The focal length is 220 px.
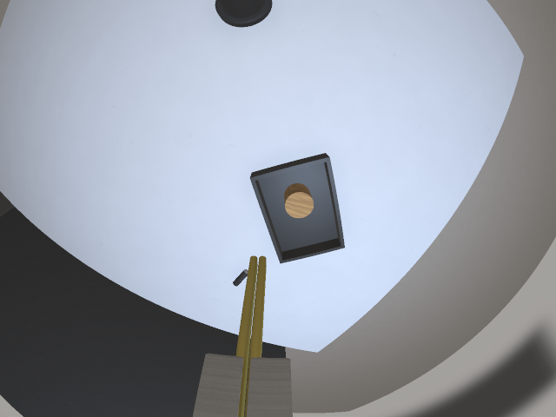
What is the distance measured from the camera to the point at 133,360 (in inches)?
20.43

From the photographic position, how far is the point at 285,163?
36.6 cm

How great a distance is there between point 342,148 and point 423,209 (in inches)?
9.52

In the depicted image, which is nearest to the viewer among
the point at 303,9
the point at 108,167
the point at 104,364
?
the point at 303,9

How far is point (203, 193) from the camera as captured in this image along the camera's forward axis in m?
0.393

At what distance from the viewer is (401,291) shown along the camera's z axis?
1502mm

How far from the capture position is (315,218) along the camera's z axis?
415 millimetres

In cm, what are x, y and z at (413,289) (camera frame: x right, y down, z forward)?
(113.4, 67.7, 150.6)

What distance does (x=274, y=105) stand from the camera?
1.072ft

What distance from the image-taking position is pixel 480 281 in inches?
62.15

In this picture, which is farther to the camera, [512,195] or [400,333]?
[400,333]

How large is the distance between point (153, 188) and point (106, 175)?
0.128 metres

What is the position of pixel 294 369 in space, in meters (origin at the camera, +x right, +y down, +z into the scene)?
(0.198, 1.886, 2.091)

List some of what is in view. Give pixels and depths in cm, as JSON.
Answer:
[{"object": "tray", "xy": [310, 228], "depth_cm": 42.4}, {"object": "cylinder", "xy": [298, 201], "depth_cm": 35.3}, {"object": "battery", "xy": [241, 277], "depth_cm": 46.7}]

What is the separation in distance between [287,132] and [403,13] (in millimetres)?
328

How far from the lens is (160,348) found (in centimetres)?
62.0

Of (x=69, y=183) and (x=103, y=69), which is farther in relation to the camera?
(x=69, y=183)

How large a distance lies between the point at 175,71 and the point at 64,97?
30.9 centimetres
